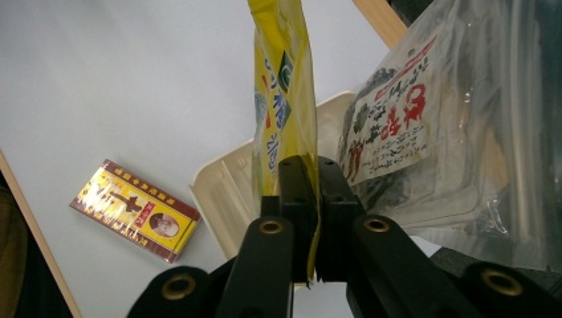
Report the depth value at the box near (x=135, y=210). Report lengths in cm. 30.1 centimetres
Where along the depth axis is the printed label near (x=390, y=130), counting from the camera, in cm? 21.1 centimetres
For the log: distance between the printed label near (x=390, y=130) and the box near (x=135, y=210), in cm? 26.0 centimetres
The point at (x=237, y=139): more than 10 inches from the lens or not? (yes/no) Yes
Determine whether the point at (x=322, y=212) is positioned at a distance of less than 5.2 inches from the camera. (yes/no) Yes
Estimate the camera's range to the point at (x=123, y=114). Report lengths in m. 0.349 metres
